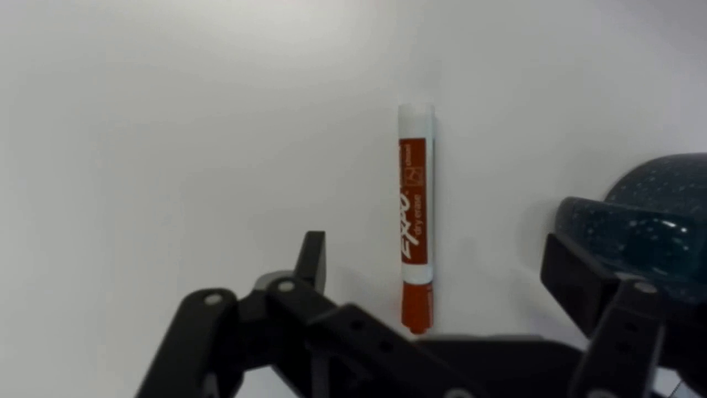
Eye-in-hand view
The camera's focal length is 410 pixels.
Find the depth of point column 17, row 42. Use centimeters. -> 20 cm from the camera.
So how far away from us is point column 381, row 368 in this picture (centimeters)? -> About 8 cm.
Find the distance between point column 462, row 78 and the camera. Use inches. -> Roughly 9 in.
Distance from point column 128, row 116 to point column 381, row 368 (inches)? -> About 8 in, straight-line.
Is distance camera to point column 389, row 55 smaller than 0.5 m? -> Yes
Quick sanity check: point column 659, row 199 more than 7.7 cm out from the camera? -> Yes
